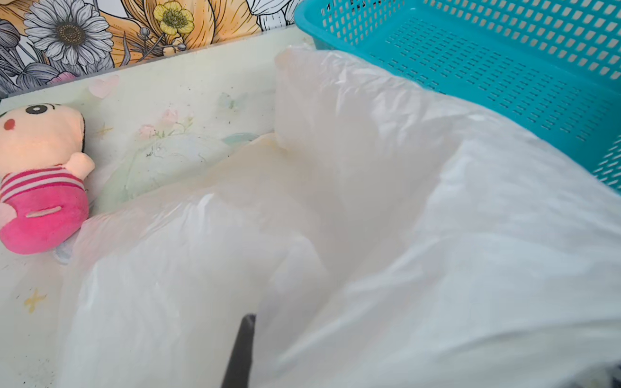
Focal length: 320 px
The depth of the spot at (41, 42) is 17 in.
The depth of the spot at (98, 210) is 14 in.
The depth of the spot at (585, 154) is 15 in.
The depth of the spot at (88, 194) is 15 in.
The depth of the spot at (577, 19) is 16 in.
The depth of the spot at (137, 74) is 18 in.
